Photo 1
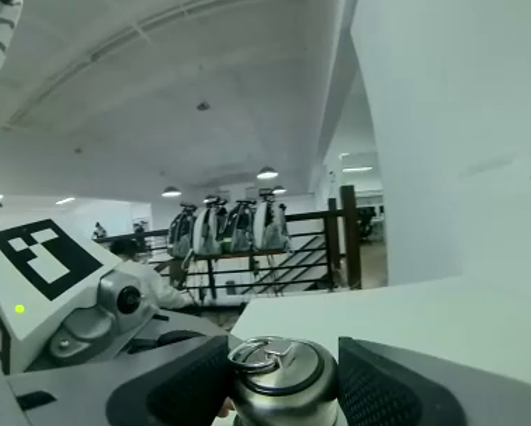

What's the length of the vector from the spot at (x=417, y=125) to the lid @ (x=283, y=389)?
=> That's roughly 85 cm.
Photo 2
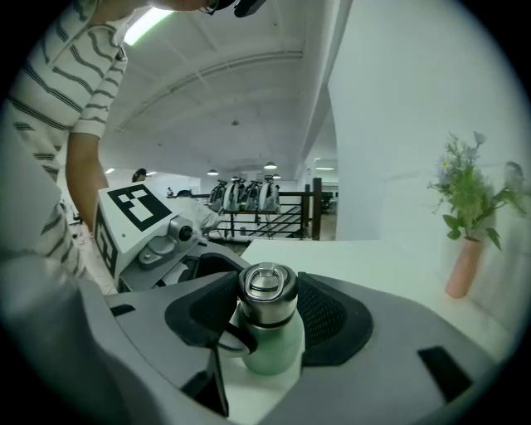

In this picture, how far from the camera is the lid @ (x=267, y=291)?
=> I'd say 8 cm.
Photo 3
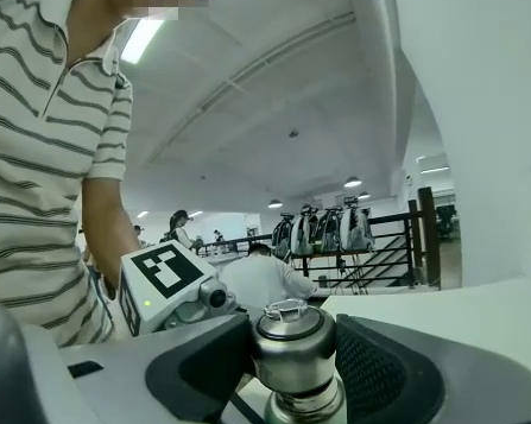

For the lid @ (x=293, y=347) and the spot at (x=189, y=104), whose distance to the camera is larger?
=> The spot at (x=189, y=104), it's more distant.
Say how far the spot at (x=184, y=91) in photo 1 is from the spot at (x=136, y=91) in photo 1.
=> I get 75 cm.
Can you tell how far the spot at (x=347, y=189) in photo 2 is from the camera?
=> Roughly 82 cm from the viewpoint.
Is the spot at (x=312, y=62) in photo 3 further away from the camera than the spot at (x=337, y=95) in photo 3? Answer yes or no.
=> no
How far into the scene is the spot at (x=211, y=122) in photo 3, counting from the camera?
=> Roughly 332 cm.
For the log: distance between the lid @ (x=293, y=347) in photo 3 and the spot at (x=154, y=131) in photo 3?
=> Best guess: 425 cm.
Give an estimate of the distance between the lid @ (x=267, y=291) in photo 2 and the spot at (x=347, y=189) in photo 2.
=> Looks like 98 cm.
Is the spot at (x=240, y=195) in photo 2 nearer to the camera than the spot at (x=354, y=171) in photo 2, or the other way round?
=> The spot at (x=354, y=171) in photo 2, I think.
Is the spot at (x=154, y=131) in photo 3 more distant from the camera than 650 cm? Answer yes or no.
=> no
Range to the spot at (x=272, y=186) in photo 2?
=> It's 176 cm away.
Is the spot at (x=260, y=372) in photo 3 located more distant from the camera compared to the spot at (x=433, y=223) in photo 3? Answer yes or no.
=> no
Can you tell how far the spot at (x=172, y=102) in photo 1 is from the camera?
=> About 326 cm from the camera.
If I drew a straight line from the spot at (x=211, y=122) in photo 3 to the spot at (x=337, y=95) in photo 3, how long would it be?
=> My estimate is 236 cm.
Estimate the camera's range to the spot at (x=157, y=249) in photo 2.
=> It's about 9 cm away.
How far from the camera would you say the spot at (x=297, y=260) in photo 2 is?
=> The depth is 39 cm.
